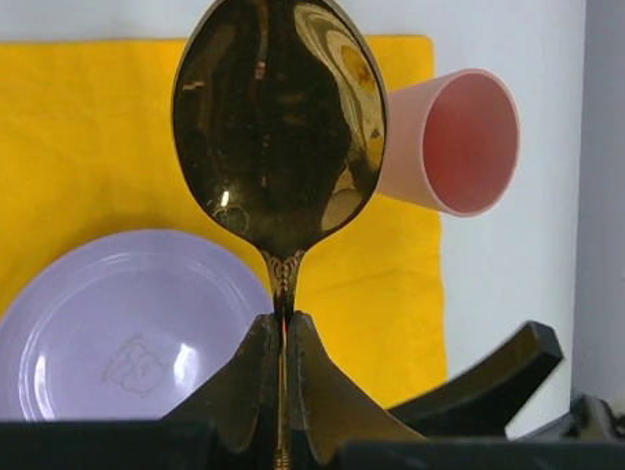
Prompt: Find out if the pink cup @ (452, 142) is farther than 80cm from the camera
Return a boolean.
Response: false

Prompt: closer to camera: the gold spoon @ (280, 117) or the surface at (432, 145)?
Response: the gold spoon @ (280, 117)

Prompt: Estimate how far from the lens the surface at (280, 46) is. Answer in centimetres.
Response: 12.0cm

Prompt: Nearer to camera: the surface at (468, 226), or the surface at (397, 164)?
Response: the surface at (397, 164)

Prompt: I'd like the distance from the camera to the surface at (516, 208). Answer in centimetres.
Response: 56.0cm

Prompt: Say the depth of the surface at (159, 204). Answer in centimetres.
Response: 35.5cm

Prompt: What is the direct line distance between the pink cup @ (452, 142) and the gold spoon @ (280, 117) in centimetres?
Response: 28.1cm

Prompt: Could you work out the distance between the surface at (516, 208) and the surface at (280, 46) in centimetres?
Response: 49.0cm

